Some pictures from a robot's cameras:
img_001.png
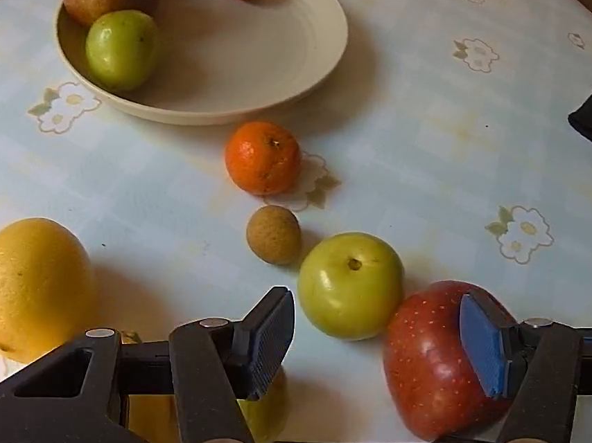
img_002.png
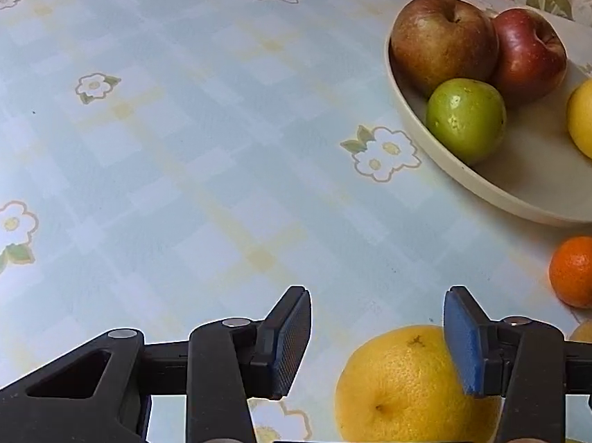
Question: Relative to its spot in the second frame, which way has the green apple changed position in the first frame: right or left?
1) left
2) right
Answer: 1) left

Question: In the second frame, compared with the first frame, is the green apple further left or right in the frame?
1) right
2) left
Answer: 1) right

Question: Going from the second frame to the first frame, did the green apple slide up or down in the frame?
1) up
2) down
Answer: 2) down

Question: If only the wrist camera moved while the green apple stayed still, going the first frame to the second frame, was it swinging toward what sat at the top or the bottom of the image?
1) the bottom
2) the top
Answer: 1) the bottom

